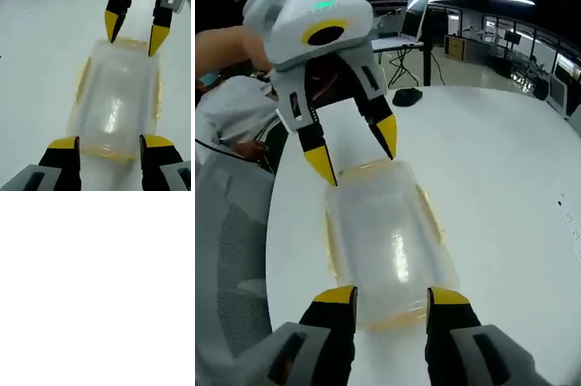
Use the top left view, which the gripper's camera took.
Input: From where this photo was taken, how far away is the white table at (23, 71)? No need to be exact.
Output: The depth is 28 centimetres.
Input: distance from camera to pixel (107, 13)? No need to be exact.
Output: The depth is 15 centimetres.
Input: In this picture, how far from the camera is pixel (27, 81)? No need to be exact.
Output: Around 27 centimetres.
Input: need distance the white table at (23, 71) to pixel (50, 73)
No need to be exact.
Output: Roughly 8 centimetres.
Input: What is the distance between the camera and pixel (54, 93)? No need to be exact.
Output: Looks like 25 centimetres.
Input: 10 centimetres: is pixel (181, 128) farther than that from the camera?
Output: Yes.
